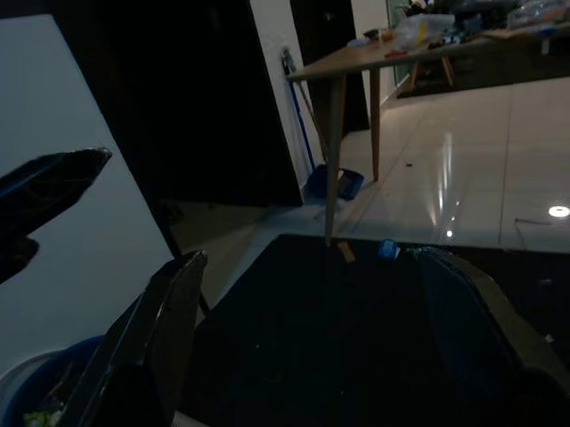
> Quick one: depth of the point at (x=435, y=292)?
Somewhere near 0.096m.
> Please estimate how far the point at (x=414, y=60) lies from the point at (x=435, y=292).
~1.044m
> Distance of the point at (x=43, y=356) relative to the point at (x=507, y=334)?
Around 1.077m, point to point.
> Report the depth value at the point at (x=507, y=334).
The camera is 0.070m from the point at (x=507, y=334).
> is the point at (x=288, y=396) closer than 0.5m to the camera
no
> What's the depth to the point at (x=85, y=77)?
Estimated at 0.930m.
